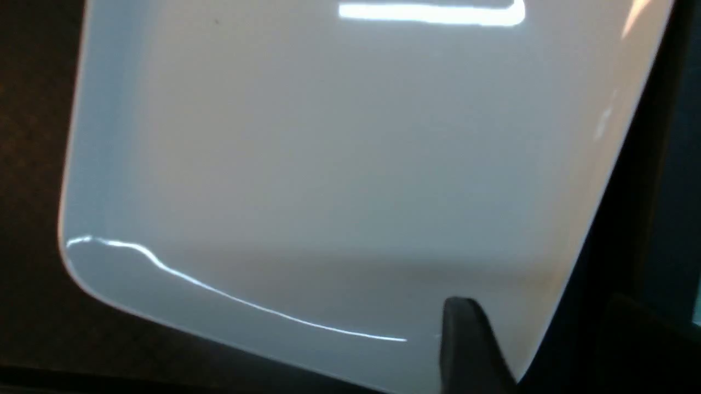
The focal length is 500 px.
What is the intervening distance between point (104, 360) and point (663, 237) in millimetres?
260

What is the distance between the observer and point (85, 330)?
0.243 meters

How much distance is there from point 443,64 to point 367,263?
91mm

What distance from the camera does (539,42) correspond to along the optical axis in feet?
0.662

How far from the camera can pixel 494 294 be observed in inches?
8.29

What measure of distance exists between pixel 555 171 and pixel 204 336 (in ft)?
0.568

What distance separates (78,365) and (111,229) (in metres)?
0.077

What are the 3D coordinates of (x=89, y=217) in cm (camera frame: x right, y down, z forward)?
(-12.2, 0.5, 22.5)

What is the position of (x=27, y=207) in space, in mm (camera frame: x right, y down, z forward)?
(-158, 1, 237)

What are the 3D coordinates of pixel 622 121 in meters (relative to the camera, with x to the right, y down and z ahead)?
(0.107, -0.035, 0.205)

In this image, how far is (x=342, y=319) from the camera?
0.219 metres

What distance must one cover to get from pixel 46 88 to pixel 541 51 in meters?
0.219

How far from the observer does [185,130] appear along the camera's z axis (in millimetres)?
218

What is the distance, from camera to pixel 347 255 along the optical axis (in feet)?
0.718

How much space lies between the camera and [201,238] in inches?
8.88

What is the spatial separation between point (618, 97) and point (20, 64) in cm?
26.3

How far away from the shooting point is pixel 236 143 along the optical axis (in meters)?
0.218

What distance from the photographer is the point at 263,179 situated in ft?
0.724
